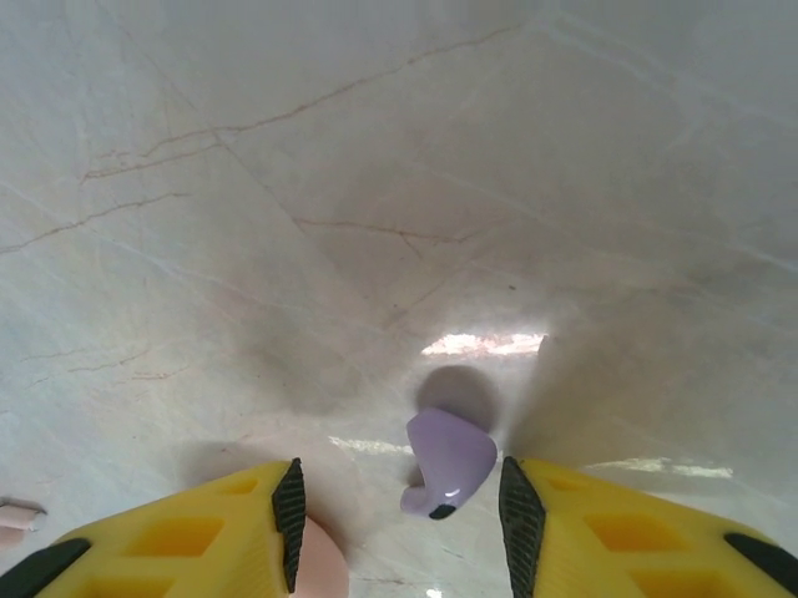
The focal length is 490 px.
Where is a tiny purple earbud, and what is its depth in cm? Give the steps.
Pixel: (455, 454)
Opposite edges: (445, 516), (453, 416)
Span in the image = √((453 − 445)² + (516 − 416)²) = 100 px
Real span ≈ 1.8 cm
Depth = focal length × real span / span in the image = 490 × 1.8 / 100 = 8.8 cm
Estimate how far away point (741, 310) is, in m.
0.068
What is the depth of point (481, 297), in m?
0.077
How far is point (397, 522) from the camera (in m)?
0.115
